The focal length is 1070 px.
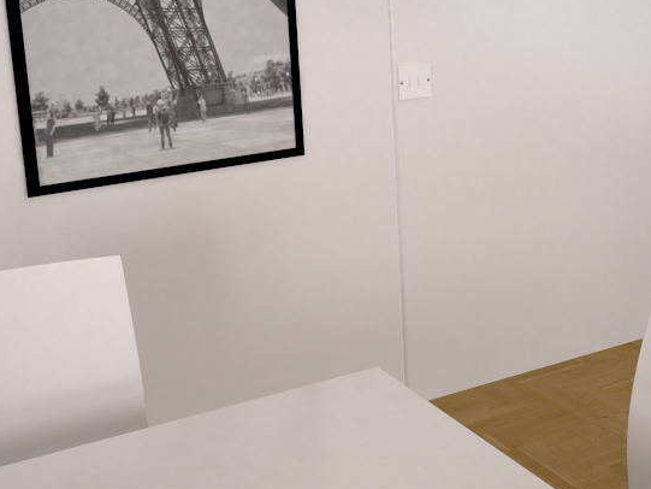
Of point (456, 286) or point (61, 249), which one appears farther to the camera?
point (456, 286)

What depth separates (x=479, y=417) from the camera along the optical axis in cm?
339

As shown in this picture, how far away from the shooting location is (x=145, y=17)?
2.80 meters

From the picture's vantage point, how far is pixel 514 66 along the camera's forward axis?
11.1 feet

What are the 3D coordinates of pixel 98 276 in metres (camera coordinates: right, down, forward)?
(-0.43, 0.06, 2.04)

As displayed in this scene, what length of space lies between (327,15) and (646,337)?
5.07 ft

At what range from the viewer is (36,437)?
2.01 metres

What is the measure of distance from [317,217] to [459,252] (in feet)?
1.76

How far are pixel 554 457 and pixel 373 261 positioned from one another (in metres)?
0.78

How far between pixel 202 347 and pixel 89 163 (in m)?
0.65

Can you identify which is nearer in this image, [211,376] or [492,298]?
[211,376]

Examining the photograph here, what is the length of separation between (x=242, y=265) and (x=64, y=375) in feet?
3.74

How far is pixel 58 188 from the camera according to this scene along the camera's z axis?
282 centimetres

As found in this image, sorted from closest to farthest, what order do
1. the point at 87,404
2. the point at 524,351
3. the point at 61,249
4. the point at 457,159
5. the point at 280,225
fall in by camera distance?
the point at 87,404
the point at 61,249
the point at 280,225
the point at 457,159
the point at 524,351

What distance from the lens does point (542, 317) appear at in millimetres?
3669

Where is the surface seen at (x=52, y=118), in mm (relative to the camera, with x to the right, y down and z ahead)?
(-701, -324, 2761)

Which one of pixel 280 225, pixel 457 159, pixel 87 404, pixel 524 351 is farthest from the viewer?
pixel 524 351

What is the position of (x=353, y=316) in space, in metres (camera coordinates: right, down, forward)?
(0.09, 0.22, 3.33)

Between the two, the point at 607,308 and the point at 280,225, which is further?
the point at 607,308

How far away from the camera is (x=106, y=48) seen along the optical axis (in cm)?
278

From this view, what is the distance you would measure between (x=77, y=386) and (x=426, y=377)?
1686 millimetres

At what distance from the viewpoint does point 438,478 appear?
1601mm

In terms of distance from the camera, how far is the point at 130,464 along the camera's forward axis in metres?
1.71
